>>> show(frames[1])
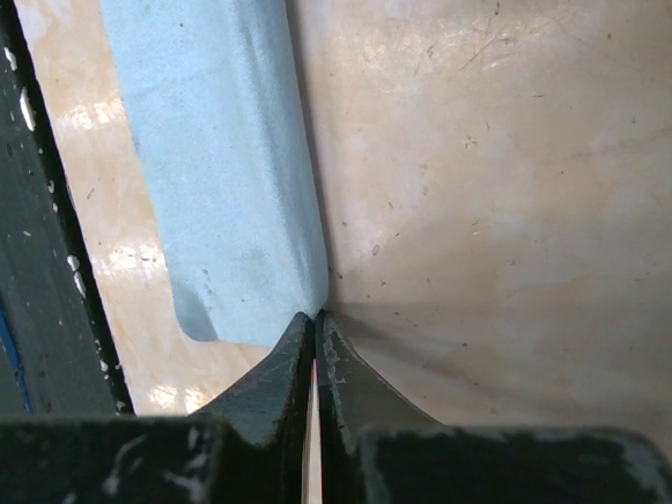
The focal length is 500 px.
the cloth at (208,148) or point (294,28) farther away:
the cloth at (208,148)
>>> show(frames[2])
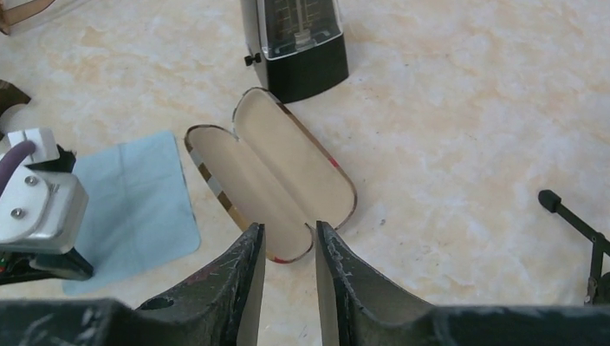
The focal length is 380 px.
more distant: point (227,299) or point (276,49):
point (276,49)
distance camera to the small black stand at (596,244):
29.5 centimeters
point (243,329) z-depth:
8.8 centimeters
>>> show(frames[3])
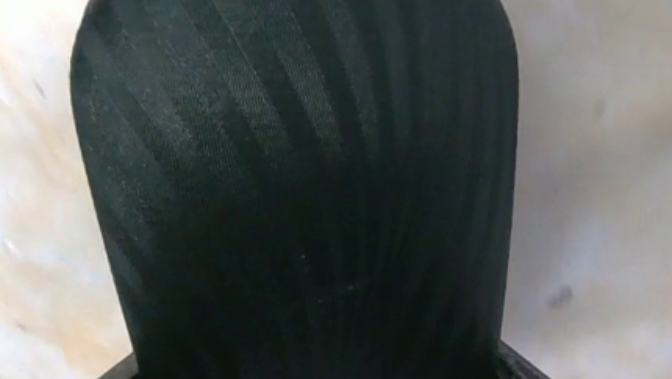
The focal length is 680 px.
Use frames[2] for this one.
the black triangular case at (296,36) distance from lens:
34.4 centimeters
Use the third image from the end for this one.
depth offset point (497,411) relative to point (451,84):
2.1 centimeters
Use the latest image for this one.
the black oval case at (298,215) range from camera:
9.3 centimeters
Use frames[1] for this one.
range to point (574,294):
11.8 centimeters
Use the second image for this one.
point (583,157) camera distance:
36.8 centimeters
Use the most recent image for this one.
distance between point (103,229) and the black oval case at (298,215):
2.8 centimeters
